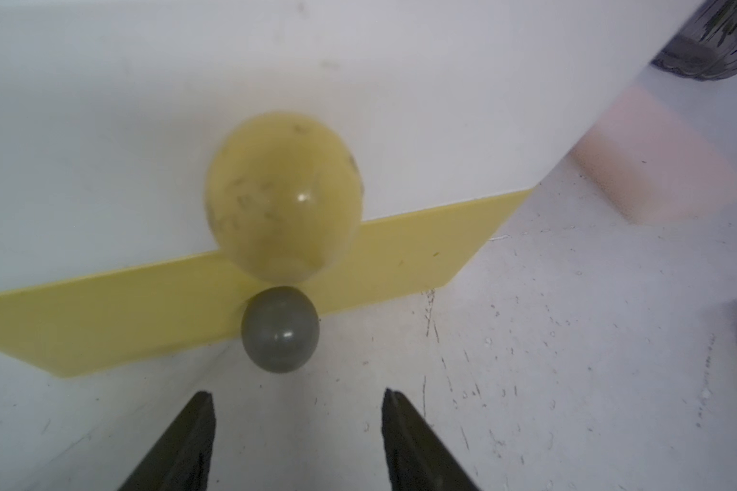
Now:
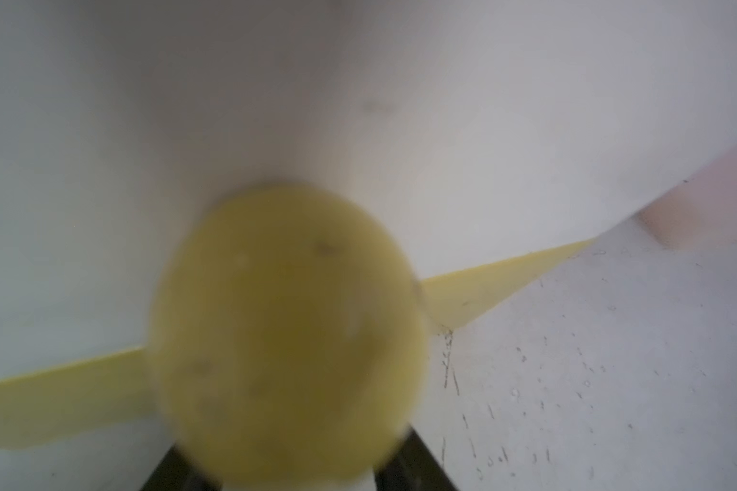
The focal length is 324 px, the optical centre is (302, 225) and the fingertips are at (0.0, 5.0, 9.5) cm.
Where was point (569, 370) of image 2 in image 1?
[537, 323]
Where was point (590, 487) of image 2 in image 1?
[551, 416]
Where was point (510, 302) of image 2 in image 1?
[484, 265]
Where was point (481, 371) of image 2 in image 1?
[459, 323]
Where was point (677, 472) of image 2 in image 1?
[630, 405]
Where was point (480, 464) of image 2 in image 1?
[456, 397]
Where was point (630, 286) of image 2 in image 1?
[596, 255]
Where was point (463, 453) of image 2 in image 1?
[441, 387]
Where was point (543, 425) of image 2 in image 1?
[512, 367]
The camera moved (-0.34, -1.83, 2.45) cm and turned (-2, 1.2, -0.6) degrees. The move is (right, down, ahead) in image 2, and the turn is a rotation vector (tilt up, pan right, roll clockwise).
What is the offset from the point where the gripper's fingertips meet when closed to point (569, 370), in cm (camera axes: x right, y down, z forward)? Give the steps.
In image 1: (537, 323)
Lens distortion: small
With the camera's turn undone = (537, 323) rotated by (2, -1.2, 0.6) degrees = (524, 312)
Shift in y = 312 - 370 = -58 px
Pixels from centre = 312 - 225 = 87 px
Depth = (focal length × move down - pixels from centre × move ahead) / shift = (324 × (-1.83) - 87 × 2.45) / (-58) = (-592.92 - 213.15) / (-58) = -806.07 / (-58) = 13.9 cm
Right of the camera ≈ 11.5 cm
Down from the camera ≈ 5.8 cm
From the fingertips = (right, down, depth) - fingertips = (11.5, 5.8, 13.9) - (0.0, 5.0, 9.5) = (11.5, 0.8, 4.4) cm
Would closing now pinch that exact spot? no
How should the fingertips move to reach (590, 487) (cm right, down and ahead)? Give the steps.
In image 1: (551, 416)
Lens distortion: small
With the camera's turn undone = (551, 416) rotated by (2, -1.2, 0.6) degrees = (534, 401)
Shift in y = 401 - 487 = -86 px
Pixels from centre = 401 - 225 = 176 px
Depth = (focal length × move down - pixels from centre × move ahead) / shift = (324 × (-1.83) - 176 × 2.45) / (-86) = (-592.92 - 431.2) / (-86) = -1024.12 / (-86) = 11.9 cm
Right of the camera ≈ 10.6 cm
Down from the camera ≈ 9.0 cm
From the fingertips = (right, down, depth) - fingertips = (10.6, 9.0, 11.9) - (0.0, 5.0, 9.5) = (10.6, 4.0, 2.4) cm
Would closing now pinch that exact spot? no
